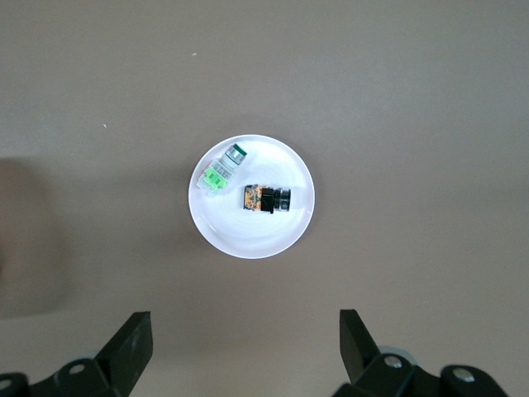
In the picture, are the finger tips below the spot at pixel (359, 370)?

no

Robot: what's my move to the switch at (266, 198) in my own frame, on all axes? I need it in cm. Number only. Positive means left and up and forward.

[-1.4, 2.7, 29.7]

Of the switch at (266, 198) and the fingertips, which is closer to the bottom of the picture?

the fingertips

